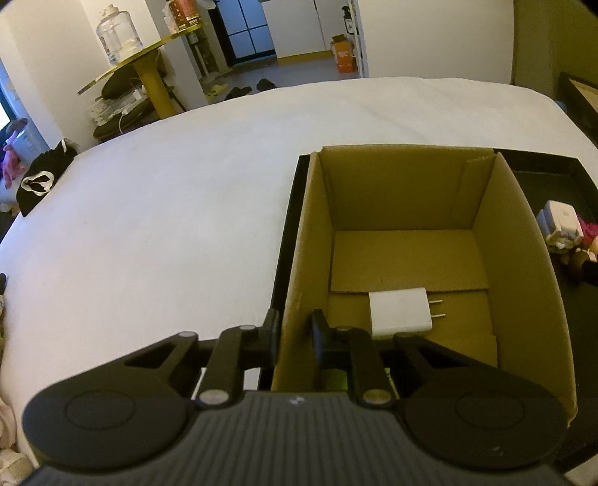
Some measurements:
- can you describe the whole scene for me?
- a black gripper is reaching over an open cardboard box with a white plug adapter inside. the box sits on a black tray on a white-covered surface, with a few small items on the tray to the right. behind it there's a yellowish table holding a clear jug, and a doorway into another part of the home.
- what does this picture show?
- a robot gripper's view of an open cardboard box with a white plug adapter in it, set on a white-covered surface in a room.
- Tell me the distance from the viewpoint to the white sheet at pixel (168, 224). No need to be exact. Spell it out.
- Thirty-six centimetres
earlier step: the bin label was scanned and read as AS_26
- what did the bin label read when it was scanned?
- AS_26
